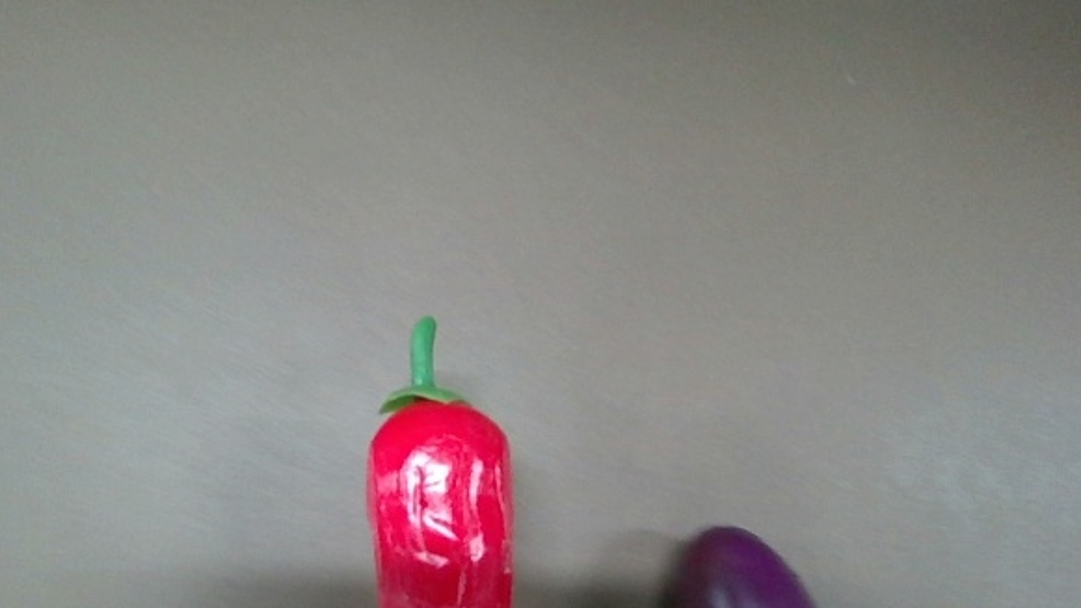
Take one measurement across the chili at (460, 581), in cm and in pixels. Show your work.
Actual size ≈ 2.5 cm
Opposite edges: (378, 583), (512, 580)
Apparent size = sqrt((512 - 378)^2 + (583 - 580)^2) = 134 px
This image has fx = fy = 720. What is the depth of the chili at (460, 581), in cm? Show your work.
Depth = focal length * actual size / apparent size = 720 * 2.5 / 134 = 13.4 cm
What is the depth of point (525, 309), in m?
0.204
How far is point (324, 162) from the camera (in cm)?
20.5
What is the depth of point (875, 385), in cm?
21.1
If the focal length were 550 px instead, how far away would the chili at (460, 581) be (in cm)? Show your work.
Depth = focal length * actual size / apparent size = 550 * 2.5 / 134 = 10.3 cm
